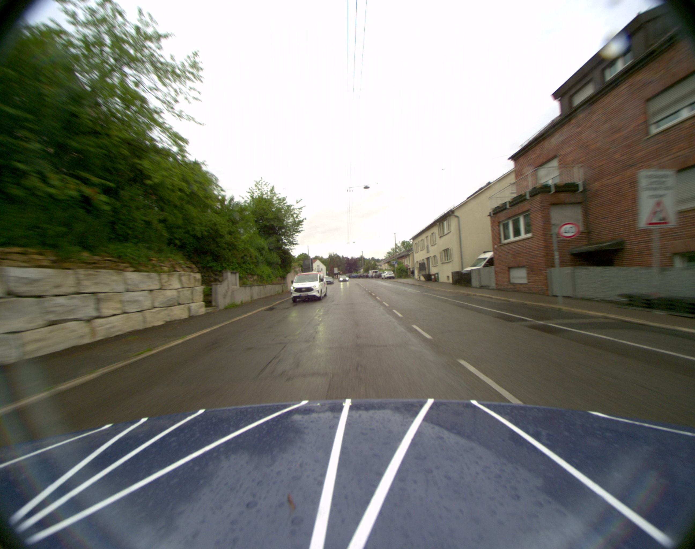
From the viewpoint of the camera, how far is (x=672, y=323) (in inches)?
246

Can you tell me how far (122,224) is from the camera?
356 inches

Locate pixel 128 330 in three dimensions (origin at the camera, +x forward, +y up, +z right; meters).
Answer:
(7.60, -1.67, -6.86)

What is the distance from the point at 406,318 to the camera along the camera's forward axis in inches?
348

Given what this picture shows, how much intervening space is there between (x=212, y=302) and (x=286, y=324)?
237 inches

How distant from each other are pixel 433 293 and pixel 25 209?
1754 cm

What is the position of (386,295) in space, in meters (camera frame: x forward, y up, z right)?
(17.37, -1.27, 2.71)

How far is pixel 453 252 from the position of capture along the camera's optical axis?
22133 millimetres

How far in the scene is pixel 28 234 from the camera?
6381 millimetres

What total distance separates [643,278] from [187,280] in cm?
1642

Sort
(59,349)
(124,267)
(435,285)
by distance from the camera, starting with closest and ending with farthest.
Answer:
(59,349) → (124,267) → (435,285)

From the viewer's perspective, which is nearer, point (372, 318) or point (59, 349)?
point (59, 349)

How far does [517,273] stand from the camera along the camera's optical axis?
43.7ft

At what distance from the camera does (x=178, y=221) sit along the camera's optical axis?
11725 millimetres

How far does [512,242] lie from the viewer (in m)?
13.2

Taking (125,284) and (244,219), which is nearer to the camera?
(125,284)

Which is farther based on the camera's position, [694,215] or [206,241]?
[206,241]

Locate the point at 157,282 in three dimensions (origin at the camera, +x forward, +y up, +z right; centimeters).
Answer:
(924, -19, -725)

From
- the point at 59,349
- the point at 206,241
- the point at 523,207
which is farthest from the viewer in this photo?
the point at 206,241

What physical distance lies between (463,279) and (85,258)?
21.0m

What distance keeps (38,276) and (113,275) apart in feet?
6.64

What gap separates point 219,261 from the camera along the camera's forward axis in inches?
610

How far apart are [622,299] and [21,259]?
16.5 meters
